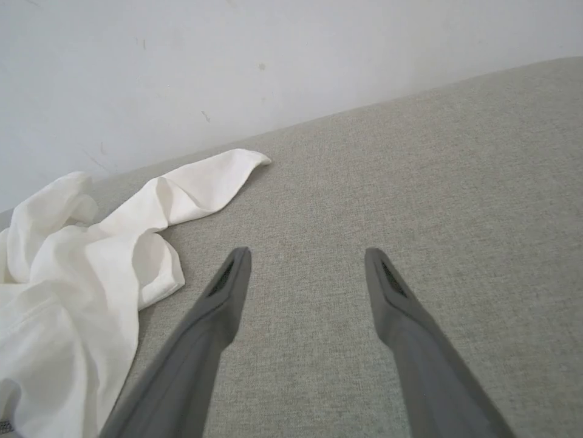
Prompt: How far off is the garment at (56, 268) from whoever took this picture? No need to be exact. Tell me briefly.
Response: Seen from the camera, the garment at (56, 268) lies at a depth of 242 mm.

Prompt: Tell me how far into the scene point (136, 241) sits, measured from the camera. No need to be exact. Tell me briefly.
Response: Seen from the camera, point (136, 241) lies at a depth of 250 mm.

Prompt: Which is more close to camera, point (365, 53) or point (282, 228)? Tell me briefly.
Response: In the comparison between point (365, 53) and point (282, 228), the closer to the camera is point (282, 228).

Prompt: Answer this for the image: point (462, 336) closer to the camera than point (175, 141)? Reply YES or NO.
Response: YES

